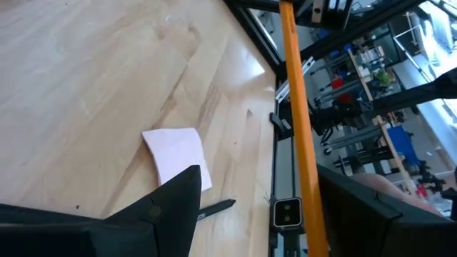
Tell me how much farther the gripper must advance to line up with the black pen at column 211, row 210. 118 mm
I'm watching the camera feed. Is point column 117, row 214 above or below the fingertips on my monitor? below
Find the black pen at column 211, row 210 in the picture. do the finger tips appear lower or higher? higher
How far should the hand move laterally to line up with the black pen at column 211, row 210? 32 mm left
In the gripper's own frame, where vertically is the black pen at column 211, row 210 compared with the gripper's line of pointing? 118 mm down
